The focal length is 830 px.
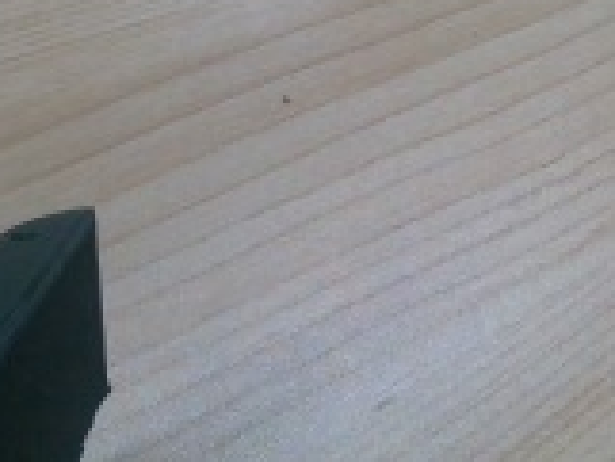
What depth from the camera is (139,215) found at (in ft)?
0.529

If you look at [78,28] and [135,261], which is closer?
[135,261]

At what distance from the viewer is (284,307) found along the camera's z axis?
0.157 meters

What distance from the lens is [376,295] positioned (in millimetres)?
161

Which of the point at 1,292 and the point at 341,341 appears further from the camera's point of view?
the point at 341,341

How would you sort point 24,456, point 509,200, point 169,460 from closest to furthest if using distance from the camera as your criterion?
point 24,456 → point 169,460 → point 509,200

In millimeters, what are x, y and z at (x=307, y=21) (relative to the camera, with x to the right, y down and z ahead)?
(0, -49, 194)

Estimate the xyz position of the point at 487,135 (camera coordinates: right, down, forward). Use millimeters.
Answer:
(40, -21, 186)

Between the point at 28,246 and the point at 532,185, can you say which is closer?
the point at 28,246

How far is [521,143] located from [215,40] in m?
0.072

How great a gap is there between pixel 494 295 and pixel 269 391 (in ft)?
0.162

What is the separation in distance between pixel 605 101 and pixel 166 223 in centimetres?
10.8

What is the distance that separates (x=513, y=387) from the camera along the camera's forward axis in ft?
0.510

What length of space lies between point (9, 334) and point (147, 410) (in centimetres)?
7.2

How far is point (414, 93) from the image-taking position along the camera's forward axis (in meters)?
0.188

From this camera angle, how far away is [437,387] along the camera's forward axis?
0.153 meters

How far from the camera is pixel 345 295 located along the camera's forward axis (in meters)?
0.160

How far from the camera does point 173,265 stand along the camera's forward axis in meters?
0.157

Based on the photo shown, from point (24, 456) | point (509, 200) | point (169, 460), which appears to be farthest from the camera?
point (509, 200)

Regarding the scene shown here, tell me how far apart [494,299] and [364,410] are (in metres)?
0.036

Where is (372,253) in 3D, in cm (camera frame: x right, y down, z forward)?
(1.3, 0.4, 16.5)

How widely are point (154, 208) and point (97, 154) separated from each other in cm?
1.7

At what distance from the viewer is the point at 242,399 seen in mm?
146
